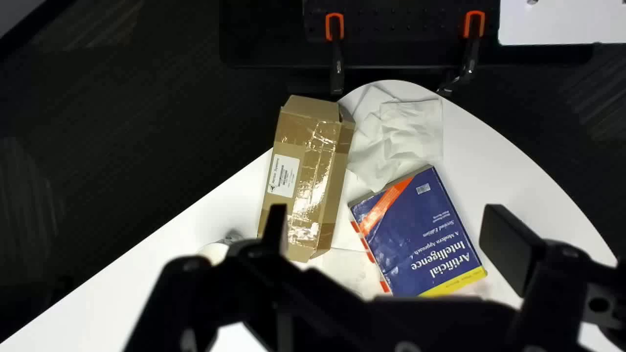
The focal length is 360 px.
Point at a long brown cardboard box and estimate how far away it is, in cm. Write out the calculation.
Position in the image: (316, 125)
Edge pixels: (268, 172), (342, 186)
Size in the image = √((342 − 268)² + (186 − 172)²) = 75 px
True size ≈ 14.6 cm
Depth = focal length × true size ÷ size in the image = 360 × 14.6 ÷ 75 = 70.1 cm
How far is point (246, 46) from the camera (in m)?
0.676
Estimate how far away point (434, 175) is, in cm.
69.6
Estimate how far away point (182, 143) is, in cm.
149.7
